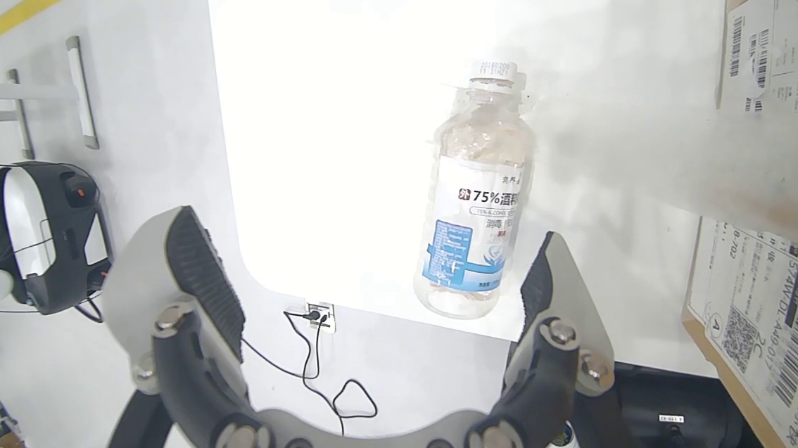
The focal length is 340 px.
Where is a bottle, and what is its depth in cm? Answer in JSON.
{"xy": [483, 146], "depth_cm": 21.2}
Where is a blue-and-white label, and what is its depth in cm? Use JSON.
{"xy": [477, 198], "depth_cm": 21.9}
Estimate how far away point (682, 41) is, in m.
0.199
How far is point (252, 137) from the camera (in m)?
0.353
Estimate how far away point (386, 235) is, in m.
0.320
